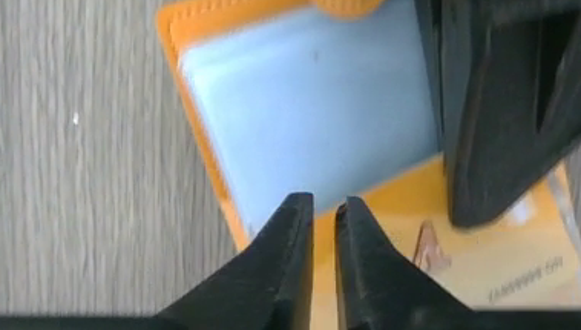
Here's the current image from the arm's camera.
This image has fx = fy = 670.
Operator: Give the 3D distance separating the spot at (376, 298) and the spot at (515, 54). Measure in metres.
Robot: 0.076 metres
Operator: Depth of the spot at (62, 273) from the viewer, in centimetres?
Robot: 20.9 centimetres
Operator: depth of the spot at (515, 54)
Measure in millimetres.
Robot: 138 millimetres
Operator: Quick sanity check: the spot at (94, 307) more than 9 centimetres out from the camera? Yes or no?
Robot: yes
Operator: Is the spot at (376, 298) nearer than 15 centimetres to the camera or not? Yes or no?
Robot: yes
